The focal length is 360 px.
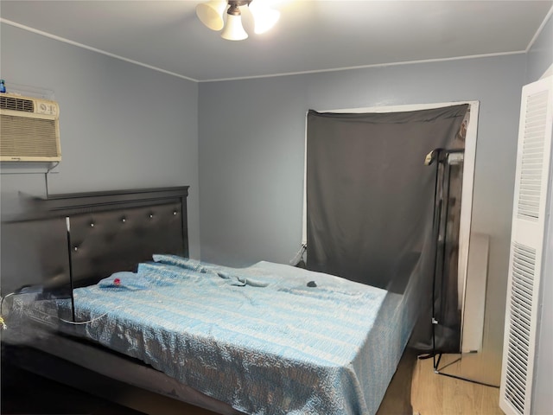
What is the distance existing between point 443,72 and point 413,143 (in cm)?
49

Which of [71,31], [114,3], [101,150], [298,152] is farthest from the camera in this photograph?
[298,152]

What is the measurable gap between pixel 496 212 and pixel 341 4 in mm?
1647

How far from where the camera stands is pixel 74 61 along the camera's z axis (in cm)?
216

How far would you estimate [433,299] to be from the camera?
2.49 m

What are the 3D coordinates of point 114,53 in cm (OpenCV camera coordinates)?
(-105, -100, 234)

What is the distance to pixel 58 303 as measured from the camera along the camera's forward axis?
167 centimetres

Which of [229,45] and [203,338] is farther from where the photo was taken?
[229,45]

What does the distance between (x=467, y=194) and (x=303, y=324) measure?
145cm

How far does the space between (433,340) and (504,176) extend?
1189 mm

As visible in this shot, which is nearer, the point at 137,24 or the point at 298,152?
the point at 137,24

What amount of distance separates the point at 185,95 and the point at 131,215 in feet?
3.75

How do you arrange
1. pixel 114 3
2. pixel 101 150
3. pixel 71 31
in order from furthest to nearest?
pixel 101 150, pixel 71 31, pixel 114 3

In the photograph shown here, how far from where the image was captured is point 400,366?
2100 millimetres

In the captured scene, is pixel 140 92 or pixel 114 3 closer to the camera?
pixel 114 3

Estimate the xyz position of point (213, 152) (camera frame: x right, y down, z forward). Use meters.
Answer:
(-0.55, -0.48, 3.16)

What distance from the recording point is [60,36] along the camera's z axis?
204 cm

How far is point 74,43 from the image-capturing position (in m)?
2.14

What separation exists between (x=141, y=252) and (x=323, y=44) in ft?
6.06

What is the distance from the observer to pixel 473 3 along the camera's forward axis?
1.57m

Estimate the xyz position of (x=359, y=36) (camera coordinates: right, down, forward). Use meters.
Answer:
(0.45, -0.93, 1.97)

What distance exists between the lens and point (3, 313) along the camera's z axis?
46.6 inches

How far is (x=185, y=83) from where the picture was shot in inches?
118
